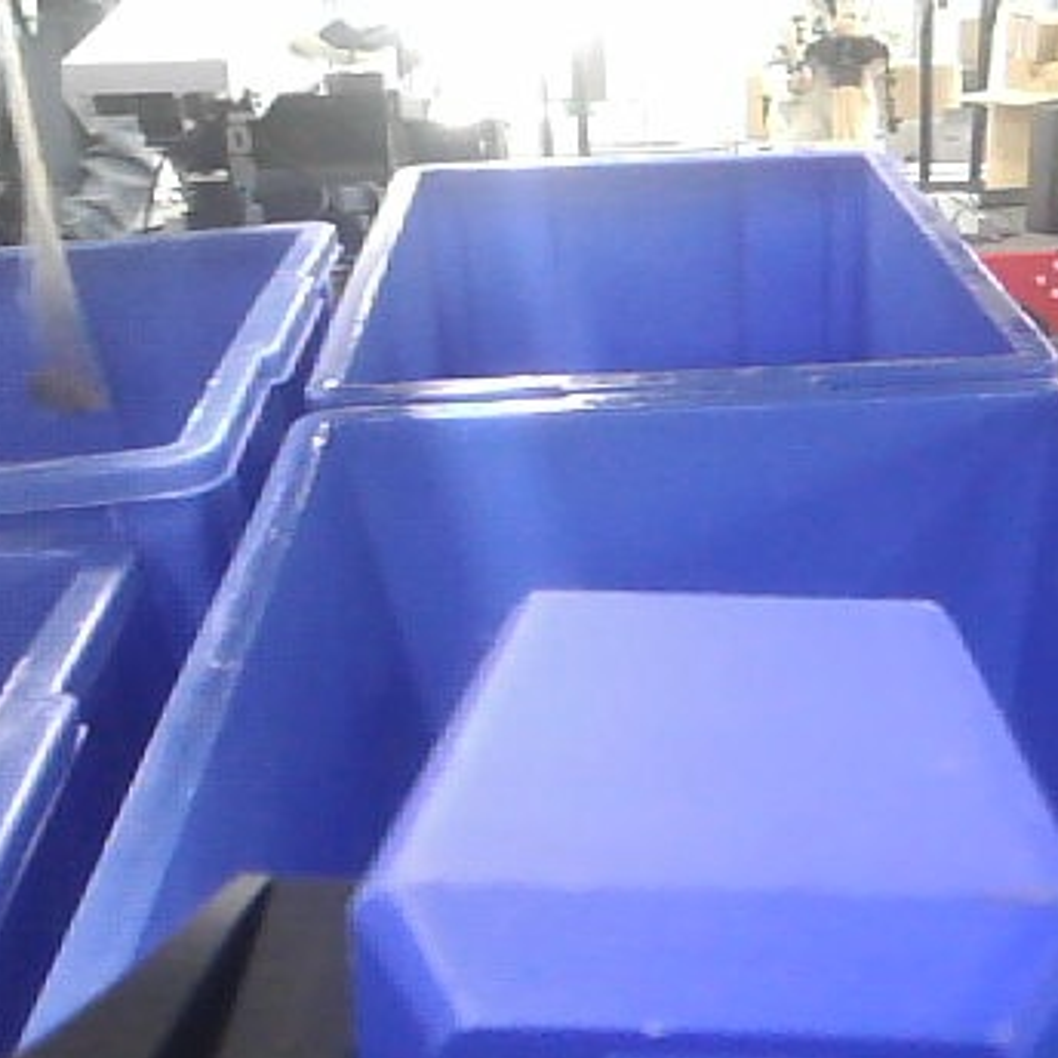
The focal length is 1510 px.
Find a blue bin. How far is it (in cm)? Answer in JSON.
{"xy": [579, 275], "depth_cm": 105.7}
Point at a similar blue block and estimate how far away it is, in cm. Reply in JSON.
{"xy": [730, 930], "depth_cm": 8.3}
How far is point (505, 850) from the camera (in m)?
0.090
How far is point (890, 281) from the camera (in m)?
0.958
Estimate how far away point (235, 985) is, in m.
0.104
